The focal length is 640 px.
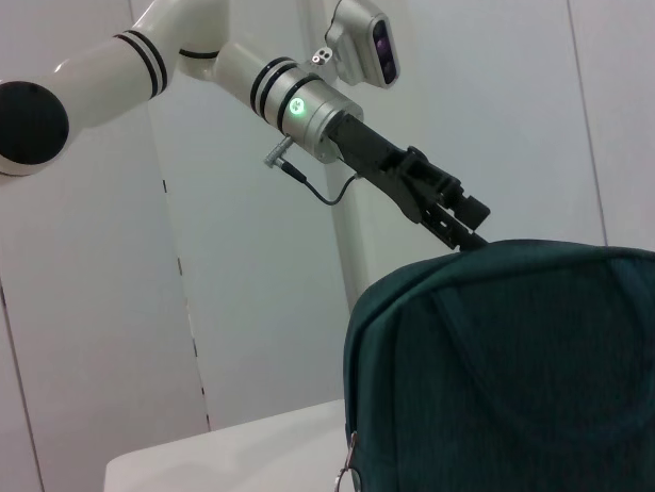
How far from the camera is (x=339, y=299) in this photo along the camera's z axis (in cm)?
139.4

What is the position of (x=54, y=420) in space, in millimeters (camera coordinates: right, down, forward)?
(-536, 343, 1286)

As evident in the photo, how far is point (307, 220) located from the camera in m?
1.375

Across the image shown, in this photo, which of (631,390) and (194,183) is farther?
(194,183)

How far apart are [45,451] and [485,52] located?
109.5 cm

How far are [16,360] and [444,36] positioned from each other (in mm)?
1000

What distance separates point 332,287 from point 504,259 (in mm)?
1048

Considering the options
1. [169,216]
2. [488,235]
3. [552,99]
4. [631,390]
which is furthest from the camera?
[169,216]

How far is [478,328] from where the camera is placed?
0.346 meters

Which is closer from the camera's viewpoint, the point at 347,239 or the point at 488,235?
the point at 488,235

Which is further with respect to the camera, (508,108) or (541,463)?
(508,108)

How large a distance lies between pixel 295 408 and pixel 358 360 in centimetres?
104.6

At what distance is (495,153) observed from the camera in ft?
2.759

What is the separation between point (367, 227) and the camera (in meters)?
1.297

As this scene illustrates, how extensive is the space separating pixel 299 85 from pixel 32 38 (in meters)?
0.991

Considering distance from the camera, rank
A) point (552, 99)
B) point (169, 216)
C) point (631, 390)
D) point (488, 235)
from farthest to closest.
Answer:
1. point (169, 216)
2. point (488, 235)
3. point (552, 99)
4. point (631, 390)

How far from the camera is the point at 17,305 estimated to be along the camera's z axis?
1.276 metres

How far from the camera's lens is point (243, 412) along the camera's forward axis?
136.5 cm

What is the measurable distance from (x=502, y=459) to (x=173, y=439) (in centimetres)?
111.4

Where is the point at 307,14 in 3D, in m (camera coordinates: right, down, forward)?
(-0.043, -0.495, 1.388)

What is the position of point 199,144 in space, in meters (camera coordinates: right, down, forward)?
(-0.266, -0.212, 1.351)

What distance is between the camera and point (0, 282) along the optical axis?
1.277 m

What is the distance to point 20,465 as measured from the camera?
1.268 metres
